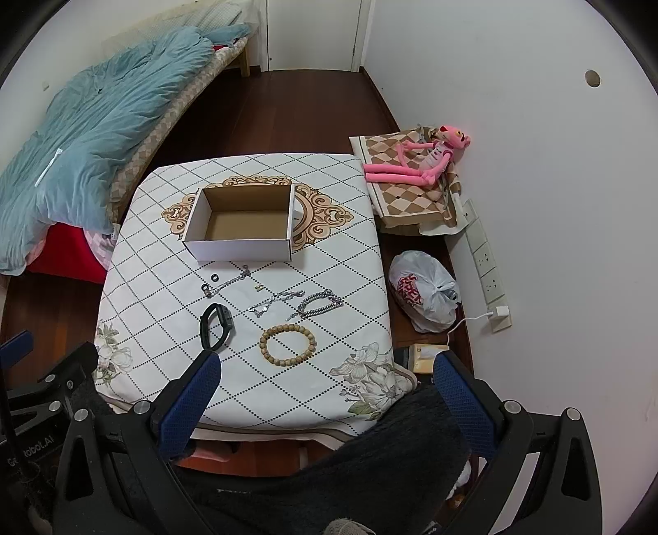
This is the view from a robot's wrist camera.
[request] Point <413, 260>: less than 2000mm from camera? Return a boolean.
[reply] true
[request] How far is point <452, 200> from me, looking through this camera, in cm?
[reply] 77.9cm
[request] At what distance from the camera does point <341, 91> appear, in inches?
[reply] 61.6in
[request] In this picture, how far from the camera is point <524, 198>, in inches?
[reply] 18.9in
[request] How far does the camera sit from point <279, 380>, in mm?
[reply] 351mm
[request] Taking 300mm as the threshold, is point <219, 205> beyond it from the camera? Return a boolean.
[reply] true
